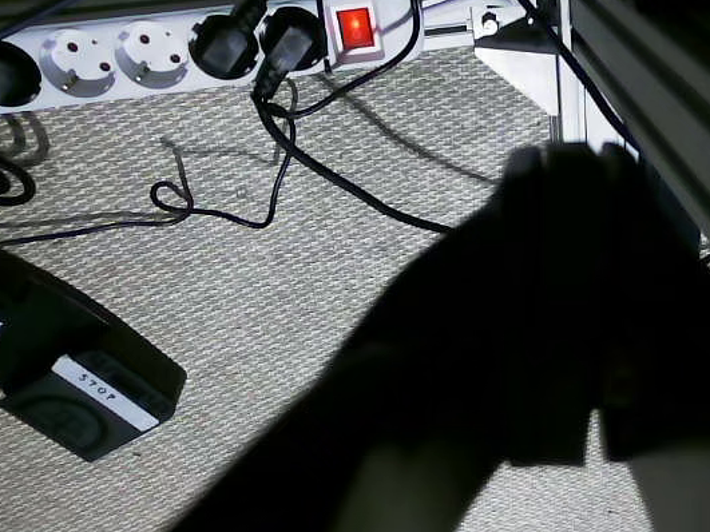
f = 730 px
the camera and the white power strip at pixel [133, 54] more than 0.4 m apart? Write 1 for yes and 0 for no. 1
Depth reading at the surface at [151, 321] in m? 0.756 m or so.
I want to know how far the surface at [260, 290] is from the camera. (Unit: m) Somewhere near 0.735 m.
